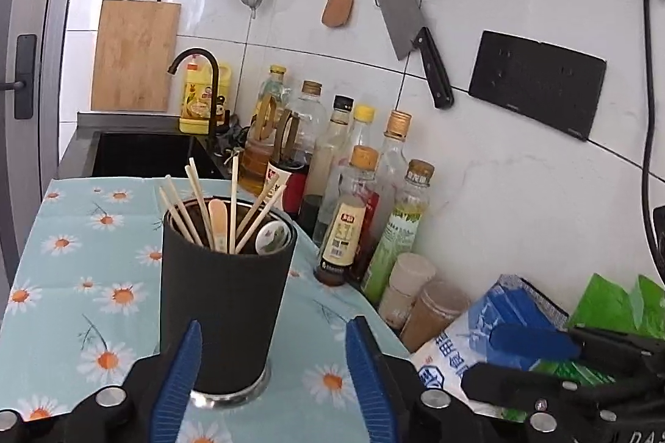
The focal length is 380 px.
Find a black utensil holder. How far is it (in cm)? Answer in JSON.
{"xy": [235, 294], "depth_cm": 26.9}
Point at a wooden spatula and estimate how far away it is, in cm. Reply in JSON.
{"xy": [336, 13], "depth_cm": 64.9}
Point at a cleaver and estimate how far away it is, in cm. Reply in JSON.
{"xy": [407, 30], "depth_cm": 48.2}
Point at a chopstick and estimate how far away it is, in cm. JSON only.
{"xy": [279, 192], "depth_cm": 33.2}
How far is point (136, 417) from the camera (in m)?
0.073
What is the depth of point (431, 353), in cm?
36.6
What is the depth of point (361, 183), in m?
0.479
